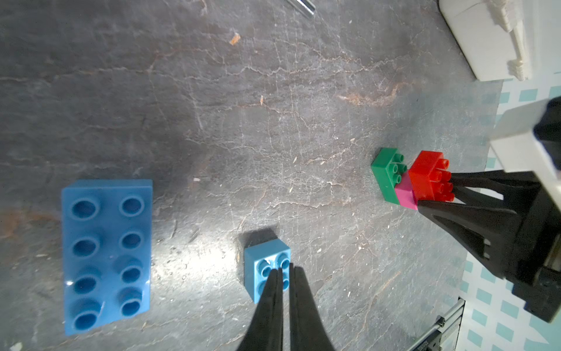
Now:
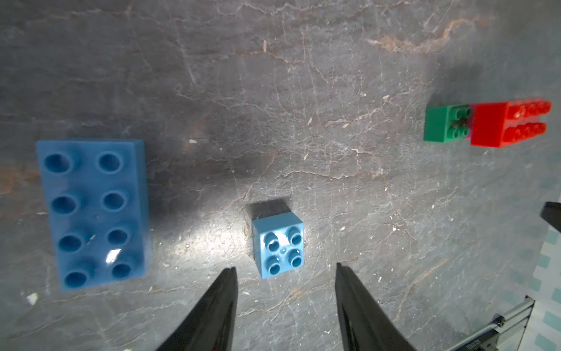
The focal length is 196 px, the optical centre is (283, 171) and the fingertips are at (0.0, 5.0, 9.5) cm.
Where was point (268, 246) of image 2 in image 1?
[262, 272]
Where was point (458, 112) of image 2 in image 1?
[396, 157]
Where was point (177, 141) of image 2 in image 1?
[182, 180]
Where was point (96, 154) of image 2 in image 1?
[121, 198]
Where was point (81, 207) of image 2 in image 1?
[99, 249]
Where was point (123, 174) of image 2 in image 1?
[142, 215]
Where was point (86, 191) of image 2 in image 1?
[105, 233]
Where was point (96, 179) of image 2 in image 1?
[117, 221]
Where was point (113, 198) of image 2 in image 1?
[130, 238]
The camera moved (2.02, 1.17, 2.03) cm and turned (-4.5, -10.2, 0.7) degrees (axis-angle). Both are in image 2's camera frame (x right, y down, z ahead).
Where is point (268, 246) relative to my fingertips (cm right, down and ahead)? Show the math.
Match in image 1: (262, 272)
Lens distortion: small
Corrected for the turn = (262, 272) rotated by (4.5, 10.2, -0.7) degrees = (298, 253)
Shift in x = 298 - 268 = 30 px
Pixels from centre = 298 - 283 = 15 px
Depth = (focal length · move right - pixels from centre · move ahead) / shift = (196 · 2.02 - 15 · 2.03) / 30 = (395.92 - 30.45) / 30 = 365.47 / 30 = 12.2 cm
Right of the camera ≈ -0.9 cm
Down from the camera ≈ 4.4 cm
From the fingertips = (right, down, depth) - fingertips = (-0.9, 4.4, 12.2) - (0.0, 5.0, 9.5) = (-0.9, -0.6, 2.7) cm
Would the fingertips close on that exact spot? no
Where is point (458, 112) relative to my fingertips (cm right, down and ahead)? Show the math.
Match in image 1: (396, 157)
Lens distortion: small, but non-square pixels can throw off triangulation
Depth by eye ≈ 17.7 cm
Right of the camera ≈ 15.9 cm
Down from the camera ≈ -5.0 cm
From the fingertips = (right, down, depth) - fingertips = (15.9, -5.0, 17.7) - (0.0, 5.0, 9.5) = (15.9, -10.0, 8.2) cm
Would the fingertips close on that exact spot? no
